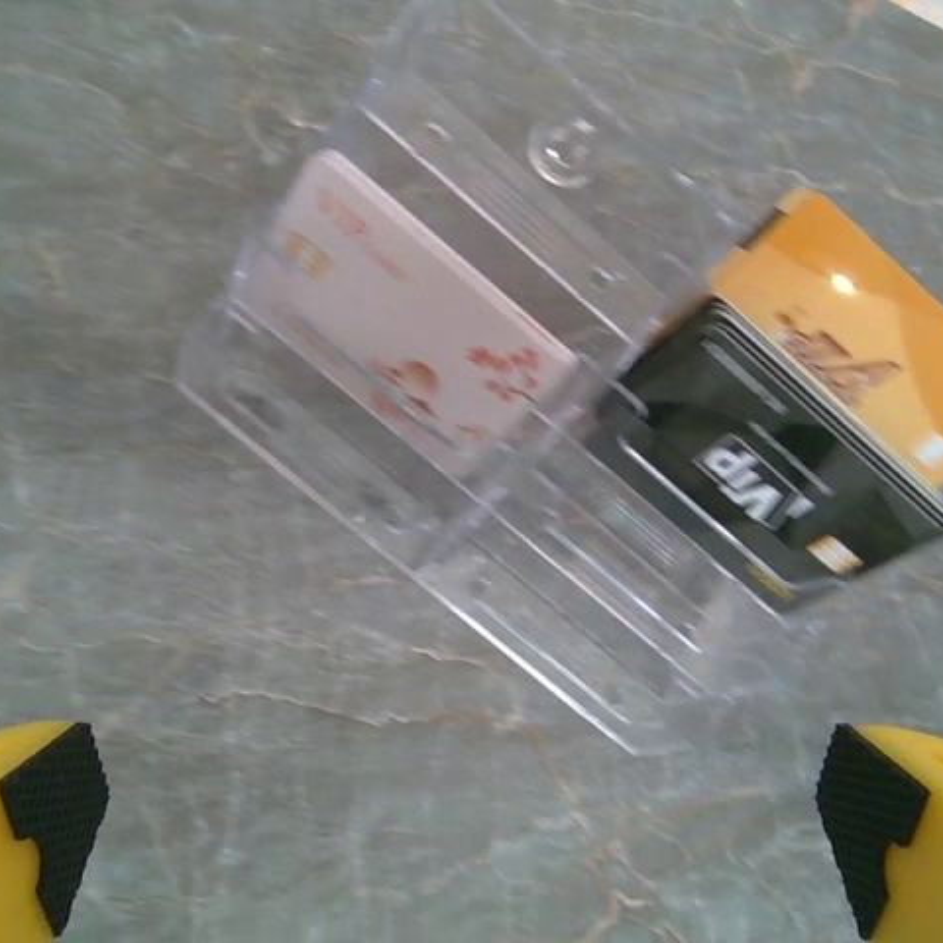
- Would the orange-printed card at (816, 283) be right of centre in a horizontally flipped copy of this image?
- No.
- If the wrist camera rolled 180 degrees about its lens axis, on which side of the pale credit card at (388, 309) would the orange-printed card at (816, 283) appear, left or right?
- Left.
